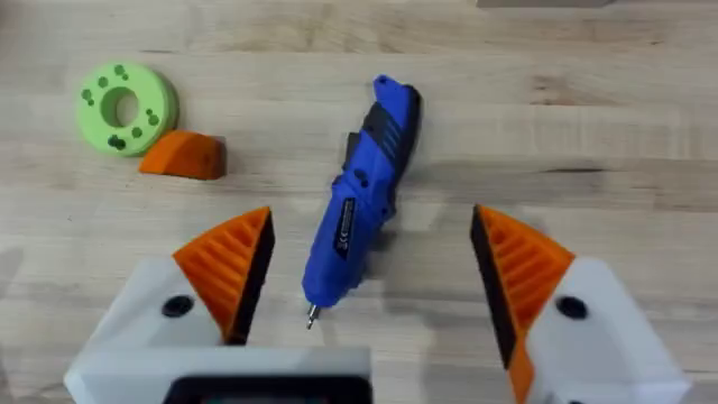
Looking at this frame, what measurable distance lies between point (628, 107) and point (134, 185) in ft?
1.51

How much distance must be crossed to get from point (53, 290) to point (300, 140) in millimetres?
283

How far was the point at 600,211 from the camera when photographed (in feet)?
1.18

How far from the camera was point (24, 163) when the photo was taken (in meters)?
0.40

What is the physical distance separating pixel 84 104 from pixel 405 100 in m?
0.29

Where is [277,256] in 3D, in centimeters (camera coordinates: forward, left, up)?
(38.3, 8.1, -5.7)

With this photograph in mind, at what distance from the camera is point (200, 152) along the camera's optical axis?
34.8 centimetres

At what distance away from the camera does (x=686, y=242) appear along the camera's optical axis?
1.165 ft

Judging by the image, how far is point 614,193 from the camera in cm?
36.0

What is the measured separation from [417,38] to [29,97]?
15.04 inches

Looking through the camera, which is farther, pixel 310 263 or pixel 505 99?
pixel 505 99

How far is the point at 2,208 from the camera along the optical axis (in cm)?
40.4

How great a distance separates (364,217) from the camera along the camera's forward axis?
0.34m

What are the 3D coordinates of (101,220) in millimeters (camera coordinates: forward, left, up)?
(396, 254, -24)

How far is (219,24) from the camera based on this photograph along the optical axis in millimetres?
390

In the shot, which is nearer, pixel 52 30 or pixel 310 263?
pixel 310 263

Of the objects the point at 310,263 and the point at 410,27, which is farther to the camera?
the point at 410,27
